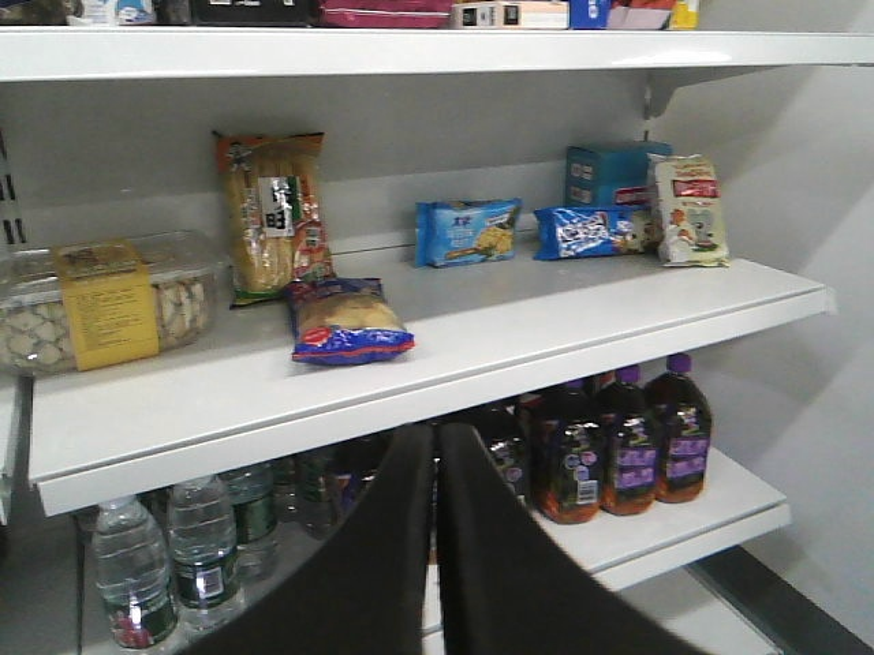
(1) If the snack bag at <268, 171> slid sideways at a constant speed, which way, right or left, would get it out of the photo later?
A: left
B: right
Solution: B
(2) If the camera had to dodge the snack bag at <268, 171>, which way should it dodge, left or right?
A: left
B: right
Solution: B
